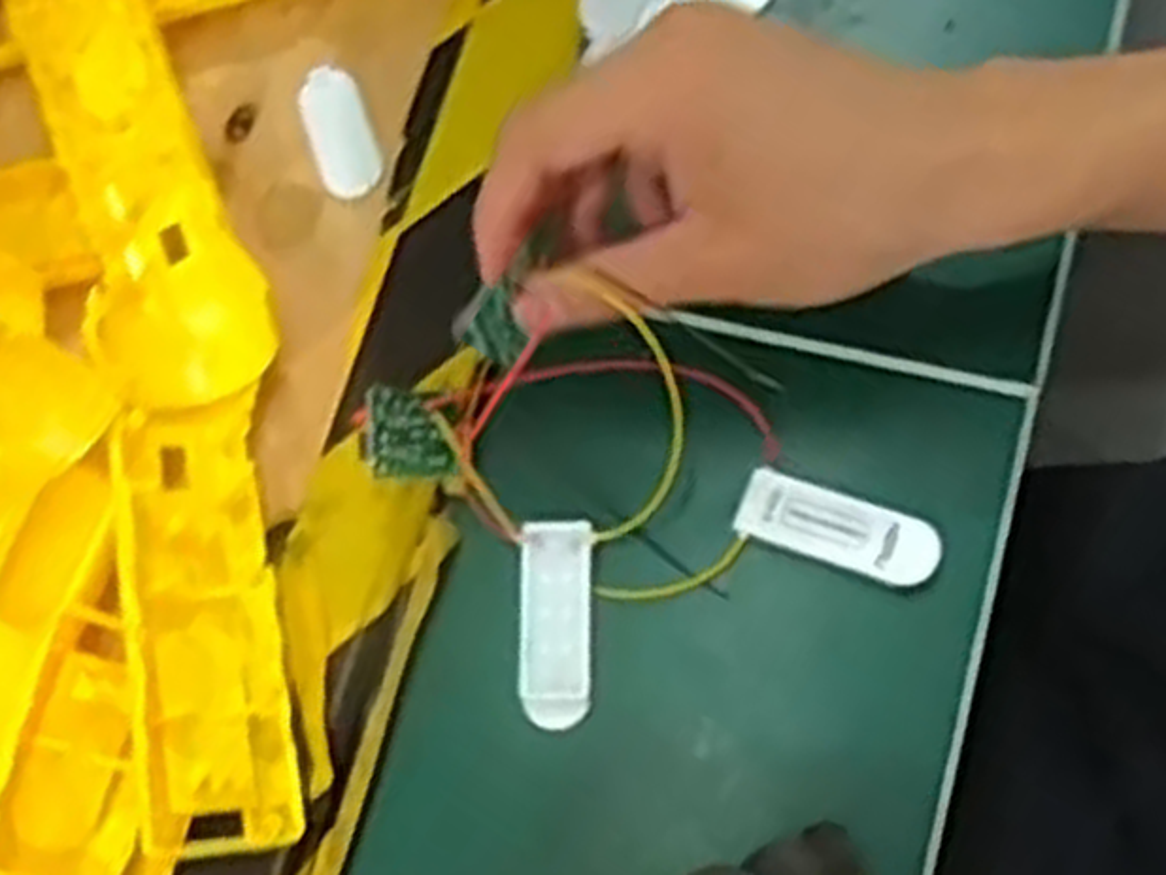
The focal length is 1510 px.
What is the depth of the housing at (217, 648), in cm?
42.0
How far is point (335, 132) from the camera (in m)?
0.486
